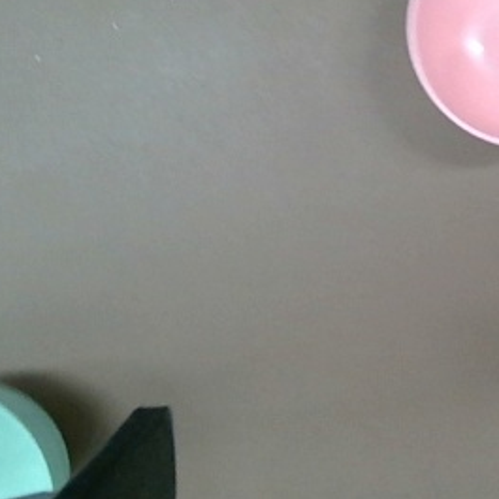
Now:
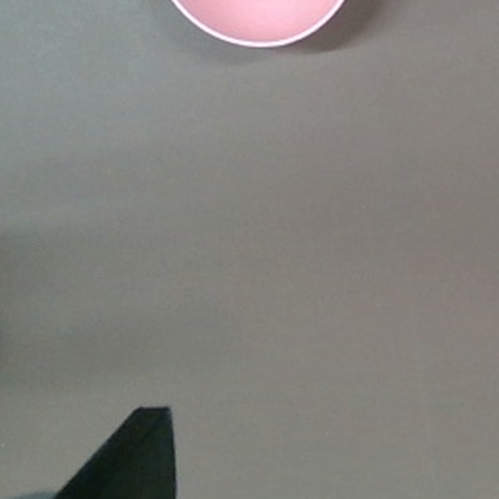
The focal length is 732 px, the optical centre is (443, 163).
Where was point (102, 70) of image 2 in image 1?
[320, 175]
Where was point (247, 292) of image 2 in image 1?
[478, 434]
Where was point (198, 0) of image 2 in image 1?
[453, 96]
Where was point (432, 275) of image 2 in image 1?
out of view
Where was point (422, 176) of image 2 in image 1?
out of view
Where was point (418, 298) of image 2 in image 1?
out of view
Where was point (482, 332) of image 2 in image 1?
out of view
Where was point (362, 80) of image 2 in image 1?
out of view
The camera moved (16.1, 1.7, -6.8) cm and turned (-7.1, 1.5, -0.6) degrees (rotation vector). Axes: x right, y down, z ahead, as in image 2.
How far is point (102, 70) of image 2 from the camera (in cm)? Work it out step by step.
Match in image 1: (320, 175)
Lens distortion: small
Without the rotation = (320, 175) rotated by (7.1, -1.5, 0.6) degrees = (300, 82)
Disparity in x = 300 - 102 = 198 px
Pixels from centre = 300 - 443 = -143 px
Depth = (focal length · move right - pixels from centre · move ahead) / disparity = (732 · 16.1 - (-143) · (-6.8)) / 198 = (11785.2 - 972.4) / 198 = 10812.8 / 198 = 54.6 cm
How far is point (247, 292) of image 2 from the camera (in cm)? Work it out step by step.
Match in image 1: (478, 434)
Lens distortion: small
Without the rotation = (478, 434) rotated by (7.1, -1.5, 0.6) degrees = (456, 335)
Disparity in x = 456 - 247 = 209 px
Pixels from centre = 456 - 443 = 13 px
Depth = (focal length · move right - pixels from centre · move ahead) / disparity = (732 · 16.1 - 13 · (-6.8)) / 209 = (11785.2 - (-88.4)) / 209 = 11873.6 / 209 = 56.8 cm
